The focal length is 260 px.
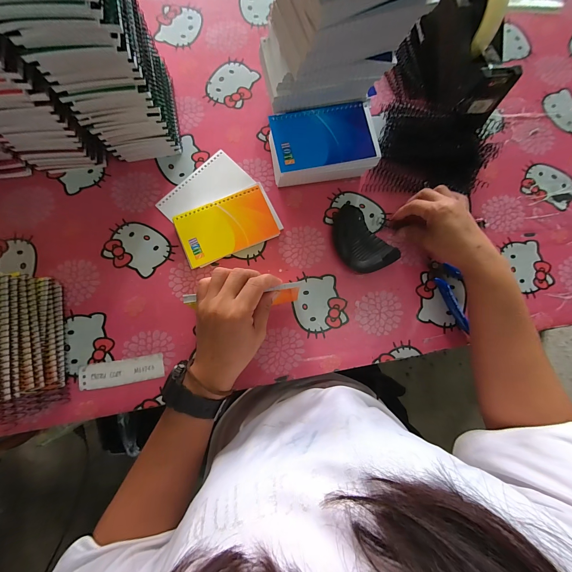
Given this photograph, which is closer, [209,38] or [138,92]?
[138,92]

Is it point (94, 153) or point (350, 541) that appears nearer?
point (350, 541)

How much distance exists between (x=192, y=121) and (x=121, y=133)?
0.111 meters

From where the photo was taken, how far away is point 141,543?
9.08 inches

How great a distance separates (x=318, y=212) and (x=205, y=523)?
36.4 cm

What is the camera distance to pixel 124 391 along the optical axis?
33.9cm

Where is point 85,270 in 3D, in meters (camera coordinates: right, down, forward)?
(-0.278, -0.021, 0.362)

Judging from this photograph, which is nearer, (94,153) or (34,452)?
(94,153)

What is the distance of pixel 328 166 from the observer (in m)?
0.350

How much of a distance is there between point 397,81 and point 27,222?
602 mm

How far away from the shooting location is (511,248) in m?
0.398

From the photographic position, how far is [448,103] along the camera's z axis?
1.259 feet

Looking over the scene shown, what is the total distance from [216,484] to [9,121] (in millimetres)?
438

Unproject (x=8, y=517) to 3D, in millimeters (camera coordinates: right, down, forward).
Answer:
(-1120, 936, 1056)

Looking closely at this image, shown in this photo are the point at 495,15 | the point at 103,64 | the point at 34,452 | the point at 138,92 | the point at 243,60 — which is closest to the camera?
the point at 103,64

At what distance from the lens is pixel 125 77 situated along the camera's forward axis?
274mm

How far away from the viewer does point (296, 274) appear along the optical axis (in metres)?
0.377

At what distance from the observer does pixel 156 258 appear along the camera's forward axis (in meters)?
0.371

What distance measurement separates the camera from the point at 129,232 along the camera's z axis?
14.77 inches

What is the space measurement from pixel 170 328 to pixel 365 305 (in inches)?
10.82

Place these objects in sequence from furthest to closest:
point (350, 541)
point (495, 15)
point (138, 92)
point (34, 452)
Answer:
1. point (34, 452)
2. point (495, 15)
3. point (138, 92)
4. point (350, 541)

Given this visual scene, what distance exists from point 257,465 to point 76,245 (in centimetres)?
36.9

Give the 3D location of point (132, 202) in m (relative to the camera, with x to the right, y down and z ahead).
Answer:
(-0.224, -0.122, 0.382)
